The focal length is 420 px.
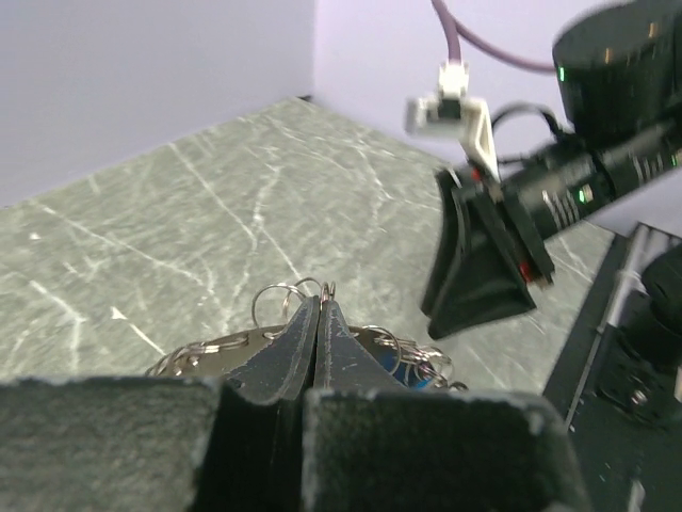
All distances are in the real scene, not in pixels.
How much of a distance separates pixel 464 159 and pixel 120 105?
61.3 centimetres

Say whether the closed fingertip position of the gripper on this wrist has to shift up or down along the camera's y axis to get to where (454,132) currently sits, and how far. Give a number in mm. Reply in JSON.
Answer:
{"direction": "up", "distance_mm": 100}

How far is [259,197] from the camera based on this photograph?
2.151ft

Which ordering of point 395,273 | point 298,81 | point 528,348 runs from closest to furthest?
point 528,348
point 395,273
point 298,81

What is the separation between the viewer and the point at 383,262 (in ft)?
1.869

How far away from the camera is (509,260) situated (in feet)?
0.908

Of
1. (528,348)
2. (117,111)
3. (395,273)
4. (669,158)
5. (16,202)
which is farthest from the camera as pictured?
(117,111)

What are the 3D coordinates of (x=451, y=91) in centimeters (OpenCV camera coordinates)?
(7.0, -10.5, 26.0)

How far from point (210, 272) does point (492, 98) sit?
1.845 ft

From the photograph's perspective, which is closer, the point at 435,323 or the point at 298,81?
the point at 435,323

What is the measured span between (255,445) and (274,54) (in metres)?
0.910

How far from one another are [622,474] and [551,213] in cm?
27.9

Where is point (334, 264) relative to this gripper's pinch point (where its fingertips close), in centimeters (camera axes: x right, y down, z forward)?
(-0.1, -1.1, 41.1)

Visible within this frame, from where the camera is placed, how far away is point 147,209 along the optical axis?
61.0 cm

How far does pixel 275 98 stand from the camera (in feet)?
2.970

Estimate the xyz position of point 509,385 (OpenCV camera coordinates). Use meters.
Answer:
(0.183, 0.136, 0.446)

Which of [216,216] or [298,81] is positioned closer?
[216,216]

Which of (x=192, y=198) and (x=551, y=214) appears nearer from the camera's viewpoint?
(x=551, y=214)

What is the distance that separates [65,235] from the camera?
0.558 m

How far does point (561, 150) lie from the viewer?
28.3 centimetres

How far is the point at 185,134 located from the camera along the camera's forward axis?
0.778 m

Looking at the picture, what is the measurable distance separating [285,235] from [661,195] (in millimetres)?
593

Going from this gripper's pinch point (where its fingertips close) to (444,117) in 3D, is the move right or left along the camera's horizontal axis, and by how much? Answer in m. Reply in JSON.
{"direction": "right", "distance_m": 0.074}

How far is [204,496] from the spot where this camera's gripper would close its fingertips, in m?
0.114

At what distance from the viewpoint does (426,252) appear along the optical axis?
59.4 centimetres

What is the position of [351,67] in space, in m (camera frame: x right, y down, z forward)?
(0.024, -0.402, 0.875)

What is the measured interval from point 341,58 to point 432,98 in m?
0.690
